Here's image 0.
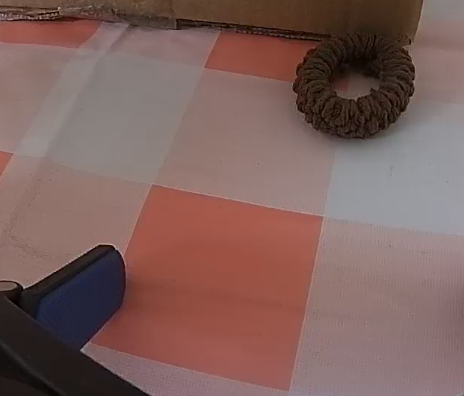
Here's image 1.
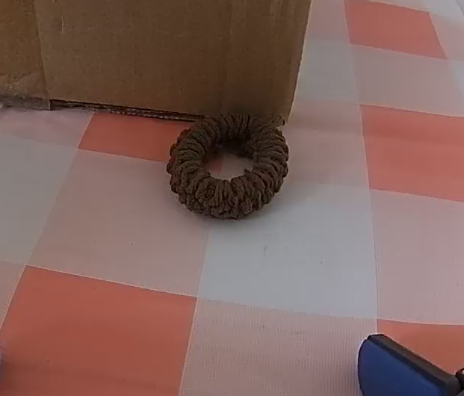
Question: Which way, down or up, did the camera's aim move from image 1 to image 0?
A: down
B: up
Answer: A

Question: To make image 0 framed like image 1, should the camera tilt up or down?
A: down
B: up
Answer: B

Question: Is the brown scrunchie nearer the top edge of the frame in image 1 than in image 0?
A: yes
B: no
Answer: B

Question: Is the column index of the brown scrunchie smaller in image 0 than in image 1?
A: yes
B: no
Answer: B

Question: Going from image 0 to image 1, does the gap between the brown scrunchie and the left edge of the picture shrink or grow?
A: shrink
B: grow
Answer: A

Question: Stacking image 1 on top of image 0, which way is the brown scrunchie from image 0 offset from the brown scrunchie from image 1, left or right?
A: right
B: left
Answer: A

